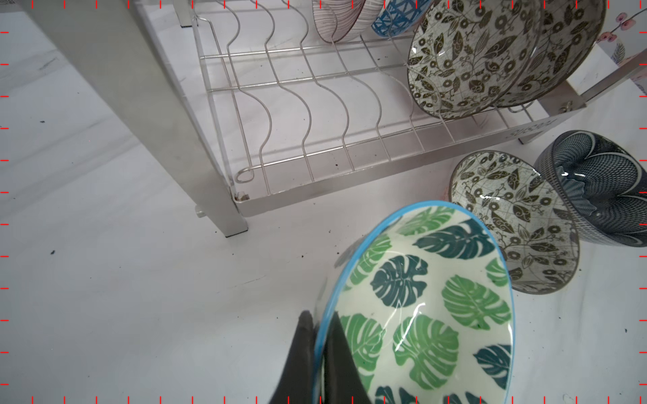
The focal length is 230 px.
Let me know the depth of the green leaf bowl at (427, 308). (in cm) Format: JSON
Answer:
{"result_cm": 14.7}
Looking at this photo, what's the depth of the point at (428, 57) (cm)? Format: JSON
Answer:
{"result_cm": 26.2}
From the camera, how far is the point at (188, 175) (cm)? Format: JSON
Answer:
{"result_cm": 11.1}
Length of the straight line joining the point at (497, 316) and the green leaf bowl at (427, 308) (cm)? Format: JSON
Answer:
{"result_cm": 3.7}
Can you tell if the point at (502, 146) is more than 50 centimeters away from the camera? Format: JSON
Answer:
{"result": false}
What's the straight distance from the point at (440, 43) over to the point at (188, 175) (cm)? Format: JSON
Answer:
{"result_cm": 29.1}
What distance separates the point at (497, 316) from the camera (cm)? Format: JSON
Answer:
{"result_cm": 12.6}
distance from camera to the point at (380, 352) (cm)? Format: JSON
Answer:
{"result_cm": 14.1}
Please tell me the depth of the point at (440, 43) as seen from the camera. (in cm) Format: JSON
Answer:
{"result_cm": 25.7}
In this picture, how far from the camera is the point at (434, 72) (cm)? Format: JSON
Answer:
{"result_cm": 26.7}
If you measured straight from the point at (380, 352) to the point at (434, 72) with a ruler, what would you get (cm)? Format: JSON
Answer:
{"result_cm": 27.7}
